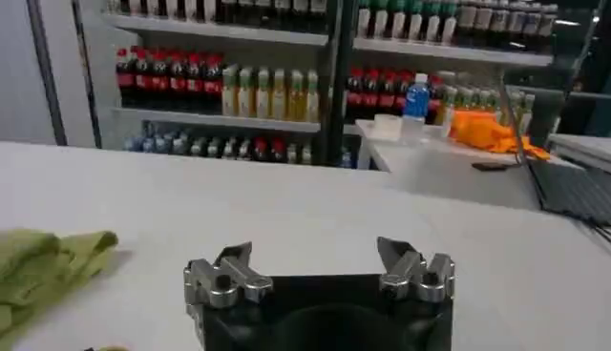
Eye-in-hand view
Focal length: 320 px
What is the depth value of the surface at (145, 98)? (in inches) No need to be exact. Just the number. 54
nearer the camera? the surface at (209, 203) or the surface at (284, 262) surface at (284, 262)
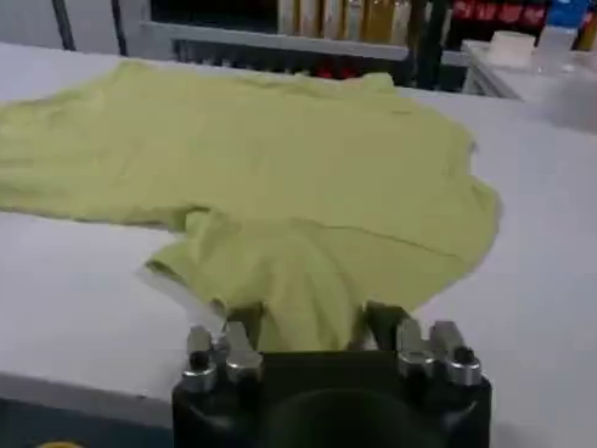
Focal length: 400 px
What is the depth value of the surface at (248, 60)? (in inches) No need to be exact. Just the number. 60
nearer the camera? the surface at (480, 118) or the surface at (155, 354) surface at (155, 354)
